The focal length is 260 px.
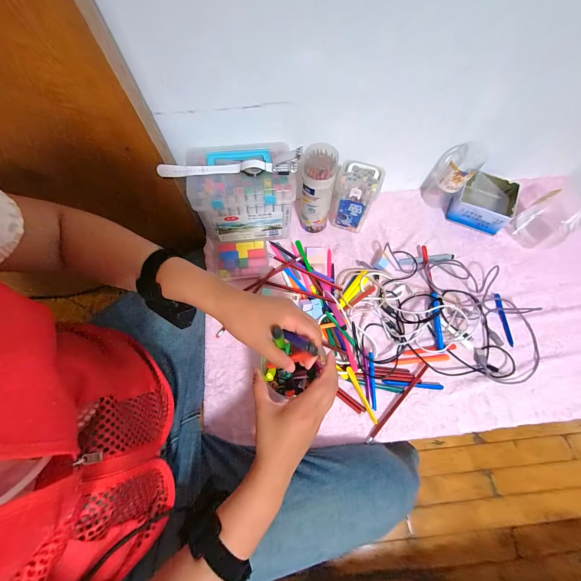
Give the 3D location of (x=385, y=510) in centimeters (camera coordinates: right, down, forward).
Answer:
(13.7, 31.7, 36.8)

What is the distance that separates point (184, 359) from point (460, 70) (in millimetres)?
664

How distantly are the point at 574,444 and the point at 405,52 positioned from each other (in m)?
1.26

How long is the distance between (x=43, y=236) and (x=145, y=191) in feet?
0.73

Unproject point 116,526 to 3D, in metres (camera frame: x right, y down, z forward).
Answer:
(-0.192, 0.261, 0.282)

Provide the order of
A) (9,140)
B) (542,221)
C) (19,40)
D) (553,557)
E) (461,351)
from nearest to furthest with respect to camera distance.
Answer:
1. (19,40)
2. (9,140)
3. (461,351)
4. (542,221)
5. (553,557)

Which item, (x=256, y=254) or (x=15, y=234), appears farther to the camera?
(x=256, y=254)

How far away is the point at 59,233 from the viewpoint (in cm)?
30.6

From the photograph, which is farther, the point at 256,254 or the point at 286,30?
the point at 256,254

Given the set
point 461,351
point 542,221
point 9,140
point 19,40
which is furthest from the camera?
point 542,221

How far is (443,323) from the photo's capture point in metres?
0.52

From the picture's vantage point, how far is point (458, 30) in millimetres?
340

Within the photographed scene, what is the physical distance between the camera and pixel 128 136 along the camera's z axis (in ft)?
1.33

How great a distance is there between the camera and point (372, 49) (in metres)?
0.34

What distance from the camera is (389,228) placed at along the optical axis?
61.1 centimetres

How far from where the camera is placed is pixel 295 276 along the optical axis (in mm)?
566

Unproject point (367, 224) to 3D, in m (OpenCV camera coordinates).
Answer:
(0.187, -0.160, 0.620)

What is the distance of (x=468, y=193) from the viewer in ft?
1.98

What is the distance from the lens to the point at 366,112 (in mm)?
468

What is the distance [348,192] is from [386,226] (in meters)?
0.16

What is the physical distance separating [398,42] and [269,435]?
537mm

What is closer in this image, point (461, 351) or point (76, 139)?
point (76, 139)

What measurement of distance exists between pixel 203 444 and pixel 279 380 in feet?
0.59
